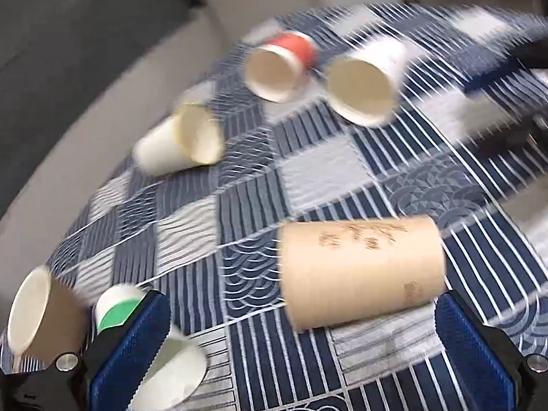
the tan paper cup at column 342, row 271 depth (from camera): 17.9 cm.
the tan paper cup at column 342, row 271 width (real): 5.9 cm.
